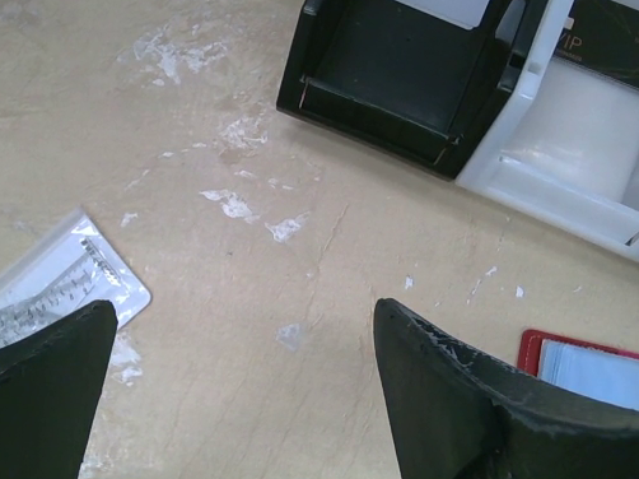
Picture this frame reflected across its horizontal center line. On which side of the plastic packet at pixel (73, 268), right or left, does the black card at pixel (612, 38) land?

right

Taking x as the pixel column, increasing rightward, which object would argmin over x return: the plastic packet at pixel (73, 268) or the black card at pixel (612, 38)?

the plastic packet

